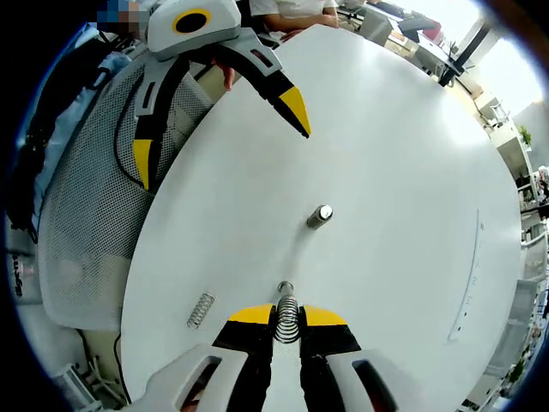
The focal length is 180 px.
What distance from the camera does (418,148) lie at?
241mm

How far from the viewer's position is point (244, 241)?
20.6 cm

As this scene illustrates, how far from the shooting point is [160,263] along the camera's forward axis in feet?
0.644

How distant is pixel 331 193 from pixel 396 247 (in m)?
0.118

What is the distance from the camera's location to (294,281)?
0.201 m

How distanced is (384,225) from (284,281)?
5.85 inches

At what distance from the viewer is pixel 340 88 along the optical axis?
0.254 m

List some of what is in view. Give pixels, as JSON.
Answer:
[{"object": "mesh office chair", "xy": [104, 197]}]

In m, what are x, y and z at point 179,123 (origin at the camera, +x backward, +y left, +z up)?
(-0.220, 0.161, 0.150)

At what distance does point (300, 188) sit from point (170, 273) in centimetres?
19.9

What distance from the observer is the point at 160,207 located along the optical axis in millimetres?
208

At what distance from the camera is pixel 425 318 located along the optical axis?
195mm

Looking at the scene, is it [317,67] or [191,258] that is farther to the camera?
[317,67]

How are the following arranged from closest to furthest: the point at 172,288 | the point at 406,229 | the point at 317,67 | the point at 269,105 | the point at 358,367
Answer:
the point at 358,367, the point at 172,288, the point at 406,229, the point at 269,105, the point at 317,67

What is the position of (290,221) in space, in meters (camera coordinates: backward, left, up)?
(-0.212, -0.008, -0.001)

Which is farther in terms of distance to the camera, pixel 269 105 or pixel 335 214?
pixel 269 105

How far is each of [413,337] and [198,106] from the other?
50.6cm

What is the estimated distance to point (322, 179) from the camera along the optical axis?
0.728 feet
